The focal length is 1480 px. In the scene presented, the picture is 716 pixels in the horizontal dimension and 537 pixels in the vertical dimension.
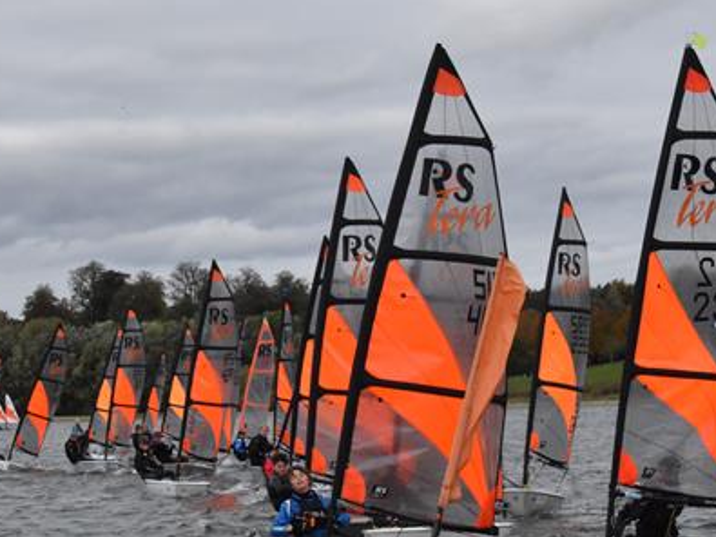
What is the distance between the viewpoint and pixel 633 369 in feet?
57.0

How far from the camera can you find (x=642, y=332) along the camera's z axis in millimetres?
17510

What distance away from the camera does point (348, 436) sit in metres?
16.2

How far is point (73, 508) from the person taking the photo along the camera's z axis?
32093 millimetres

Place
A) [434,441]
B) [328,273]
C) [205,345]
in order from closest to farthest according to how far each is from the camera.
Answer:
[434,441] < [328,273] < [205,345]

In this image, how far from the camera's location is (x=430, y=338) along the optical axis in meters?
16.4

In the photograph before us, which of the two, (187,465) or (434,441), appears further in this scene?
(187,465)

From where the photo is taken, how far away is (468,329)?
1656 cm

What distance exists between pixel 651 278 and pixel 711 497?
8.68 feet

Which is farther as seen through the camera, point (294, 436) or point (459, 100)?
point (294, 436)

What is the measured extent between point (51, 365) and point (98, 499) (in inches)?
458

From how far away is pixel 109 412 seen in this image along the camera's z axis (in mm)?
45430

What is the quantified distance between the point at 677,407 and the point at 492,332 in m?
3.11

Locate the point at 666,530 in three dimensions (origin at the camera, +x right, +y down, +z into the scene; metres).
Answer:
(3.47, 2.95, 16.71)

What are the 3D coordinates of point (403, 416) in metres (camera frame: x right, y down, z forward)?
(0.50, 1.64, 16.38)

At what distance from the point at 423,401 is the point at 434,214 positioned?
207 cm

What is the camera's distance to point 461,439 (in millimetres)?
15355

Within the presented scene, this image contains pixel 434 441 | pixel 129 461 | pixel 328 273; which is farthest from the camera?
pixel 129 461

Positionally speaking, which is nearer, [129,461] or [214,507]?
[214,507]

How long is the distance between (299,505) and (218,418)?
19.2m

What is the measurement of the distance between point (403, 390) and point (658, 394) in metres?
3.19

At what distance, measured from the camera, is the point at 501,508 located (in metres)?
22.9

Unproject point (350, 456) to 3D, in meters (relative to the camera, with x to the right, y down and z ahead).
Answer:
(-0.08, 2.08, 16.32)
